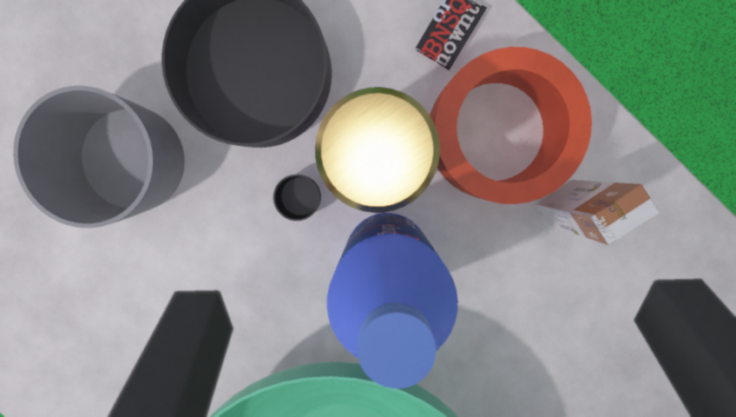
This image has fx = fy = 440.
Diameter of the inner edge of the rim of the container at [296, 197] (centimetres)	3.3
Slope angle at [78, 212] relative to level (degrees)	85
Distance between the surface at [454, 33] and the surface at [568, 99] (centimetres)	9.8
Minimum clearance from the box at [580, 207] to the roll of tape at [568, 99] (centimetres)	1.3
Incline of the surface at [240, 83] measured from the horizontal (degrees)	0
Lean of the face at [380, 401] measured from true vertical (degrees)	62
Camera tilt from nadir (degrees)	5
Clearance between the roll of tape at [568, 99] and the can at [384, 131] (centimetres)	0.8
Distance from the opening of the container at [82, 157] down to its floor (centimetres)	5.7
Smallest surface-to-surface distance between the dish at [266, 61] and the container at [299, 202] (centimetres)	2.6
